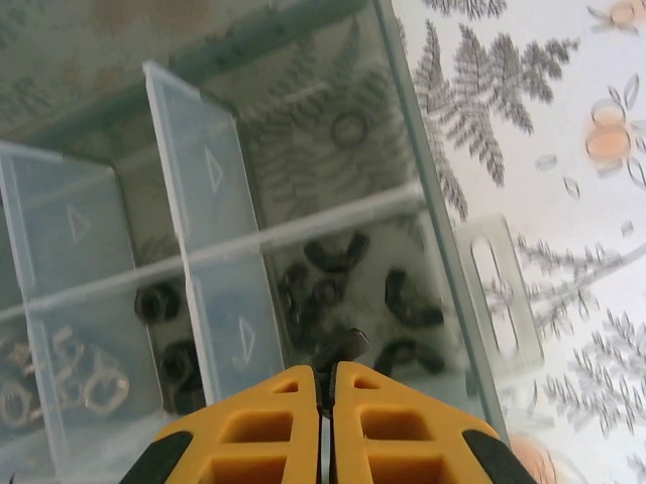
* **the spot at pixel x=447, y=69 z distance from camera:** 15 cm
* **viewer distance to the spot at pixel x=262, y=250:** 17 cm
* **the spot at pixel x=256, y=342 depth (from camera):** 15 cm
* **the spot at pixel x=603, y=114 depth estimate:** 14 cm
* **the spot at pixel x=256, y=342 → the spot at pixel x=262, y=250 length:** 4 cm
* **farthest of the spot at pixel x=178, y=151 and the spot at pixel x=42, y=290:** The spot at pixel x=42, y=290
